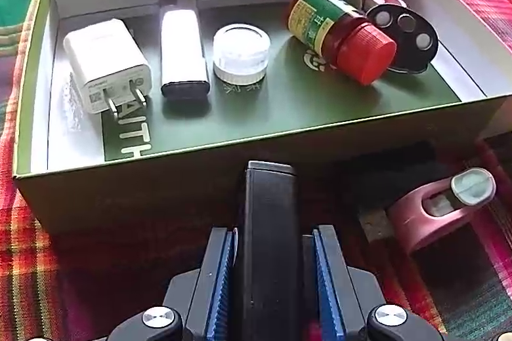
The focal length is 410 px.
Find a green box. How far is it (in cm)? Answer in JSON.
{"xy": [33, 116], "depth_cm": 13.9}
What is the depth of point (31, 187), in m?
0.110
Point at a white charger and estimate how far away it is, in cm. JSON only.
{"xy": [106, 65], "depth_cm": 16.4}
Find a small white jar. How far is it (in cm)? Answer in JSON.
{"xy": [241, 52], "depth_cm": 18.8}
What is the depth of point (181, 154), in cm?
12.2
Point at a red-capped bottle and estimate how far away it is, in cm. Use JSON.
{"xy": [337, 34], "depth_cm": 19.5}
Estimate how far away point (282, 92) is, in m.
0.198
